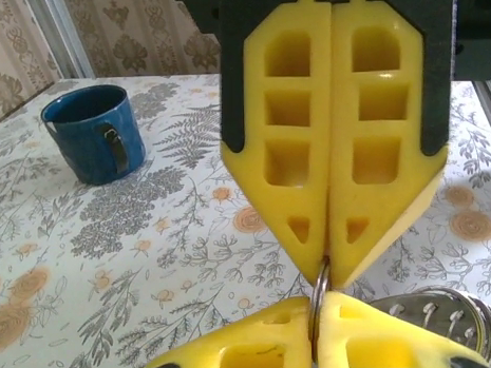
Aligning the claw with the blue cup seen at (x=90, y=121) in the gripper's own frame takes 22.3cm to the left and 7.0cm down.
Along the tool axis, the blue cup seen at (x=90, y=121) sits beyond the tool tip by 32.2cm.
